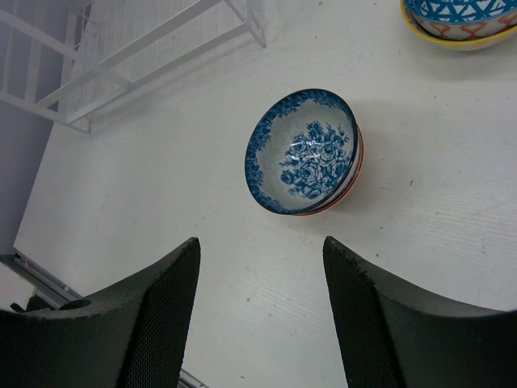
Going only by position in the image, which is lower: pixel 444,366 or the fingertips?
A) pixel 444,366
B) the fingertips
A
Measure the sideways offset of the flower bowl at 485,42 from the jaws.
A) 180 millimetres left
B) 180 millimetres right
B
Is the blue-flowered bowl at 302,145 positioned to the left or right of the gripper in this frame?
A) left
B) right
B
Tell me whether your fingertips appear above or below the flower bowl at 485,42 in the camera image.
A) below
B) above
A
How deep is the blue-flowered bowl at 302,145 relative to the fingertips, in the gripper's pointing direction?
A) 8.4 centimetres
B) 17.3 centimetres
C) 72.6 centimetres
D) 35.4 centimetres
B
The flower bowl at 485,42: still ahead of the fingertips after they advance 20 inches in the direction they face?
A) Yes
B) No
B
